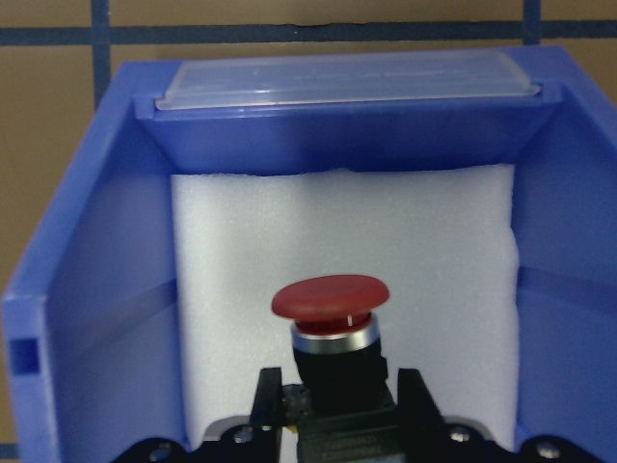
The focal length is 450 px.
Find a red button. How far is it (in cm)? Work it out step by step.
Location: (335, 303)
Endpoints: (272, 304), (380, 304)
Size in pixels = 380 − 272 = 108 px
True size ≈ 3.6 cm
Depth = focal length × true size ÷ size in pixels = 450 × 3.6 ÷ 108 = 15.0 cm
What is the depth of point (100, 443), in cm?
14.7
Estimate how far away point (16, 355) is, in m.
0.119
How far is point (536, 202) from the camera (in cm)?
20.6
